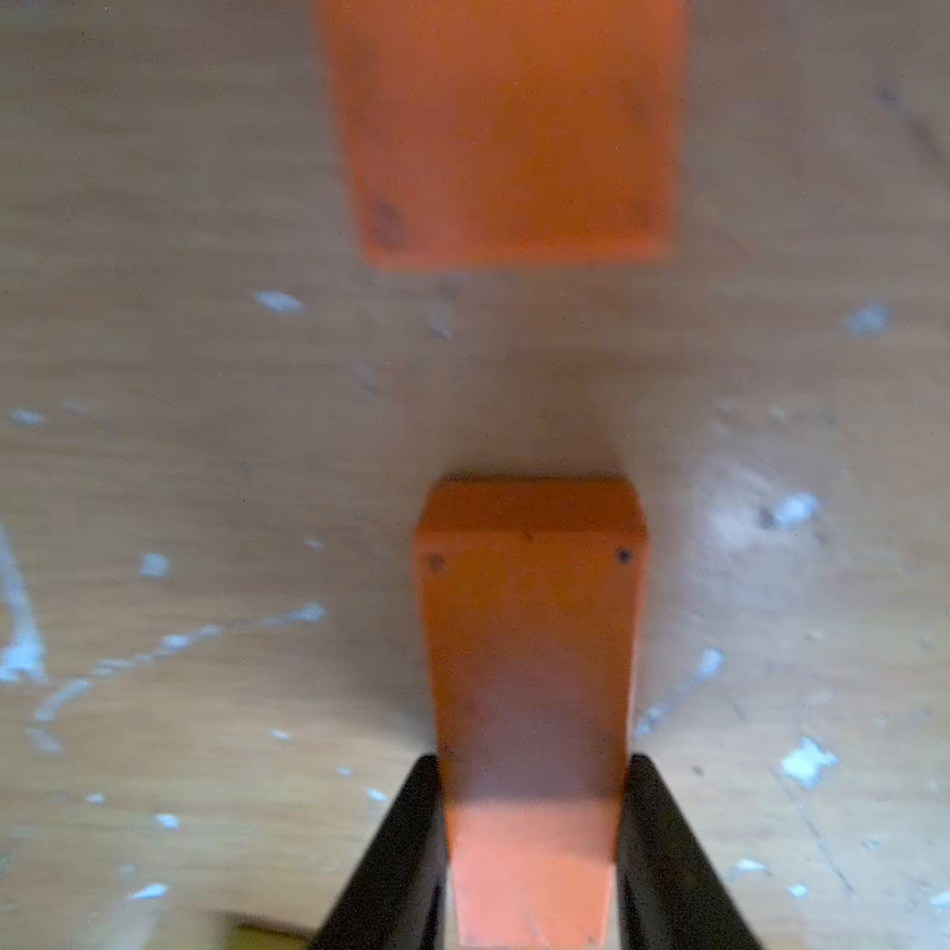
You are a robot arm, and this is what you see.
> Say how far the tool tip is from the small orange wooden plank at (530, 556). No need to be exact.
approx. 5cm
